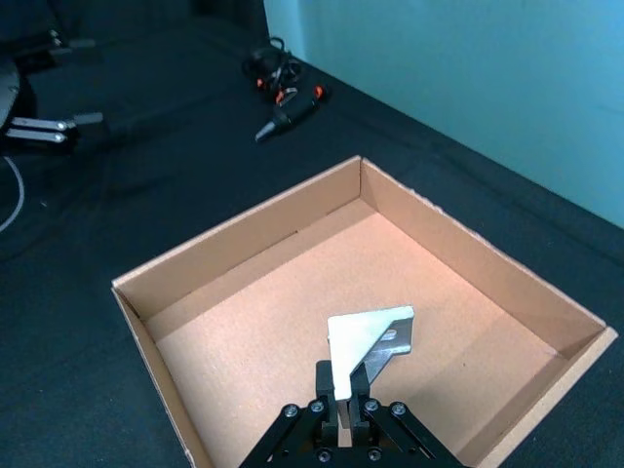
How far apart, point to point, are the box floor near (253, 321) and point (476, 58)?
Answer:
Just about 58.1 cm.
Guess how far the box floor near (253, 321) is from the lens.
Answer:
I'd estimate 25.4 cm.
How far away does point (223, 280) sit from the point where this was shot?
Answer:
That's 27.8 cm.
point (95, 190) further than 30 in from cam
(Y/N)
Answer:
N
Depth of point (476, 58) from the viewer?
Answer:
About 61.2 cm.
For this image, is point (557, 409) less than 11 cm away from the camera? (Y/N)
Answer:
N
